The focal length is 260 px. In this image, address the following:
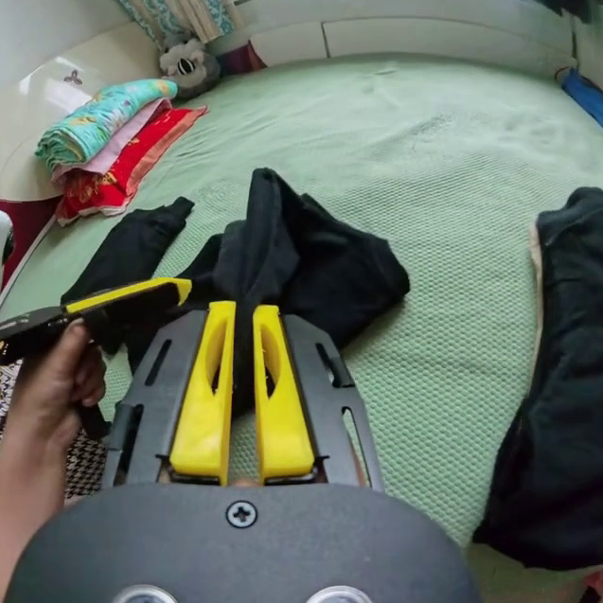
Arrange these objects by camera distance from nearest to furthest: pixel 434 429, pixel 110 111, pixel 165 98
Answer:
pixel 434 429 → pixel 110 111 → pixel 165 98

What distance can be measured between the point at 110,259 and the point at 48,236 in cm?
65.3

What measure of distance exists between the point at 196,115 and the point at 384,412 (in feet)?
4.069

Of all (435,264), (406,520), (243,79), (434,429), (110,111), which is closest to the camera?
(406,520)

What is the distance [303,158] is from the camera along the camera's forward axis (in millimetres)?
521

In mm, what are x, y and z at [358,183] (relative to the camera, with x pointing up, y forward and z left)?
(206, 442, -105)

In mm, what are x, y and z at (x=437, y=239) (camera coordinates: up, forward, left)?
(87, 350, -195)

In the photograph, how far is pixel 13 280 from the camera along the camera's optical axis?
0.596 m

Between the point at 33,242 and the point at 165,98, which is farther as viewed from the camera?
the point at 165,98

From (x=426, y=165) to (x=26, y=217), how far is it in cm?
125.5

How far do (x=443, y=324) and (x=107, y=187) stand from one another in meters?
0.940

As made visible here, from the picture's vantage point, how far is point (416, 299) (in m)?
0.316

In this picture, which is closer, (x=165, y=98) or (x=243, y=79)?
(x=165, y=98)

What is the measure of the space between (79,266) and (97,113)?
568mm

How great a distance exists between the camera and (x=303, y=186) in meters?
0.468

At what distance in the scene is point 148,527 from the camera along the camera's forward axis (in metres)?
0.035

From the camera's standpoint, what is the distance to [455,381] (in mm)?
258

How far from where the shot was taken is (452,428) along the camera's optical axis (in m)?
0.234

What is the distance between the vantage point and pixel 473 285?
304 millimetres

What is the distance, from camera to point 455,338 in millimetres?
281

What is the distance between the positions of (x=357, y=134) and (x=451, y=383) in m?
0.534

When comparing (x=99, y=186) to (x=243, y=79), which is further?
(x=243, y=79)

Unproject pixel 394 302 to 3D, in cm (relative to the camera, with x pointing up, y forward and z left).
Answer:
(0.0, 30.5, -10.9)
